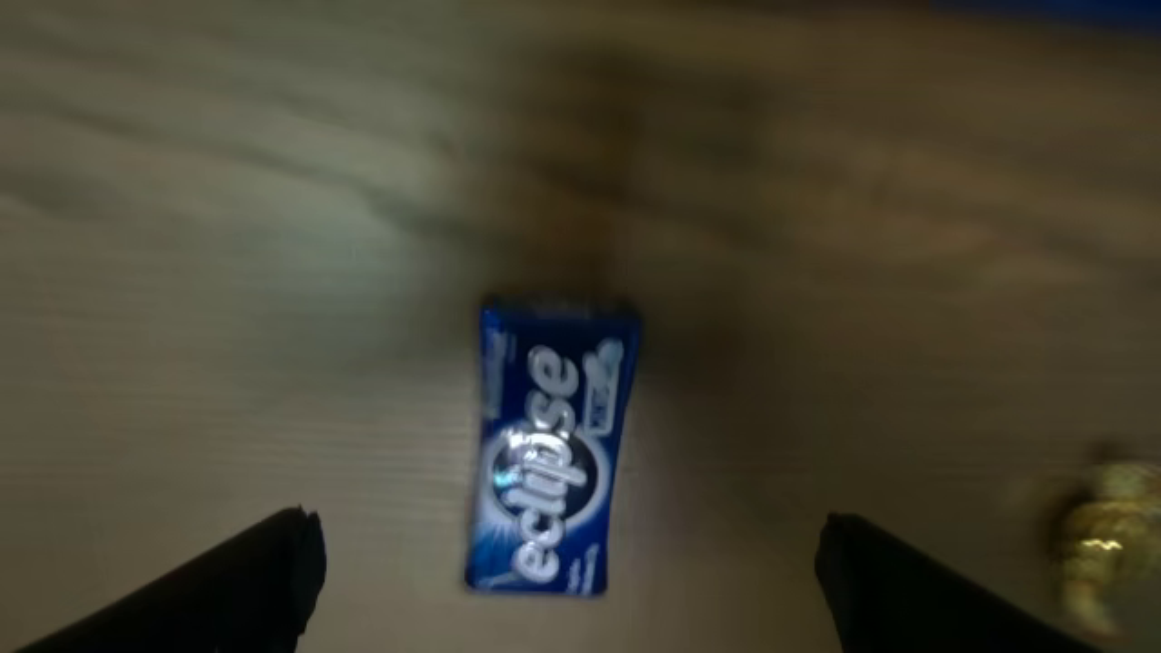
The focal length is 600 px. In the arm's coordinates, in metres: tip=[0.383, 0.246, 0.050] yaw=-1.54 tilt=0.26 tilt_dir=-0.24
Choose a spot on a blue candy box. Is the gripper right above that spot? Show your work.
Blue candy box: pixel (550, 445)
Spot straight below the gripper: (568, 422)
Error right in the image ~ -0.004 m
Error up in the image ~ -0.006 m
Image right, in the arm's axes = (cos(yaw), sin(yaw)) = (cos(-1.54), sin(-1.54)) = (0.031, -1.000)
Image up, in the arm's axes = (-sin(yaw), cos(yaw)) = (1.000, 0.031)
Move = error right * image right + error up * image up = -0.004 * (0.031, -1.000) + (-0.006) * (1.000, 0.031) = (-0.006, 0.004) m
New position = tip + move = (0.383, 0.246) + (-0.006, 0.004) = (0.377, 0.250) m
Length of the move = sqrt((-0.006)**2 + 0.004**2) = 0.007 m
Lined up (within 0.02 m)? 0.007 < 0.02, so yes
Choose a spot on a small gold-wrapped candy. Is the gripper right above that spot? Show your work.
Small gold-wrapped candy: pixel (1107, 517)
Spot straight below the gripper: (568, 422)
Error right in the image ~ 0.163 m
Error up in the image ~ -0.040 m
Image right, in the arm's axes = (cos(yaw), sin(yaw)) = (cos(-1.54), sin(-1.54)) = (0.031, -1.000)
Image up, in the arm's axes = (-sin(yaw), cos(yaw)) = (1.000, 0.031)
Move = error right * image right + error up * image up = 0.163 * (0.031, -1.000) + (-0.040) * (1.000, 0.031) = (-0.035, -0.164) m
New position = tip + move = (0.383, 0.246) + (-0.035, -0.164) = (0.348, 0.082) m
Length of the move = sqrt((-0.035)**2 + (-0.164)**2) = 0.168 m
Lined up (within 0.02 m)? 0.168 >= 0.02, so no
